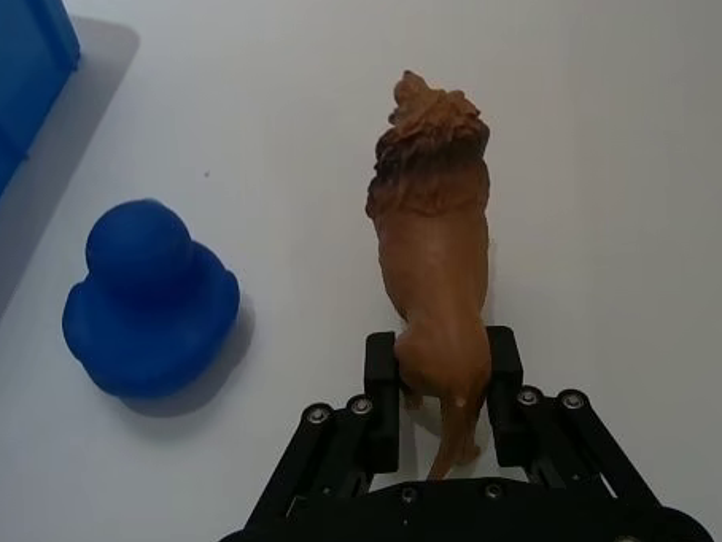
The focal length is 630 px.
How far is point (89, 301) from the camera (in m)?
0.17
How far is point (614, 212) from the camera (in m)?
0.24
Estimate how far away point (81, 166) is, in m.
0.23
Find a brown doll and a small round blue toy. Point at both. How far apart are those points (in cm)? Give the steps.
Brown doll: pixel (433, 224), depth ≈ 16.7 cm
Small round blue toy: pixel (151, 296), depth ≈ 16.7 cm
Gap in the image plane ≈ 7.8 cm
Depth gap = 16.7 - 16.7 = 0.0 cm
Distance = √(gap in the image plane² + depth gap²) = √(7.8² + 0.0²) = 7.8 cm
